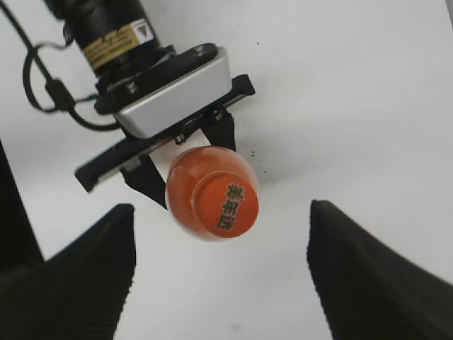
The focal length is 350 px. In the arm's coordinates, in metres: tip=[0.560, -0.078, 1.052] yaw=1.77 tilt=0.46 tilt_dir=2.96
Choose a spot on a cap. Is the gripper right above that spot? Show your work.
Cap: pixel (227, 202)
Where the gripper would land: (207, 211)
Gap right in the image ≈ 0.009 m
Gap up in the image ≈ 0.004 m
Image right, in the arm's axes = (cos(yaw), sin(yaw)) = (cos(1.77), sin(1.77)) = (-0.198, 0.980)
Image up, in the arm's axes = (-sin(yaw), cos(yaw)) = (-0.980, -0.198)
Move = gap right × image right + gap up × image up = 0.009 × (-0.198, 0.980) + 0.004 × (-0.980, -0.198) = (-0.006, 0.008) m
Target = tip + move = (0.560, -0.078) + (-0.006, 0.008) = (0.554, -0.070) m
Length of the move = √((-0.006)² + 0.008²) = 0.010 m
Lined up (within 0.02 m)? 0.010 < 0.02, so yes
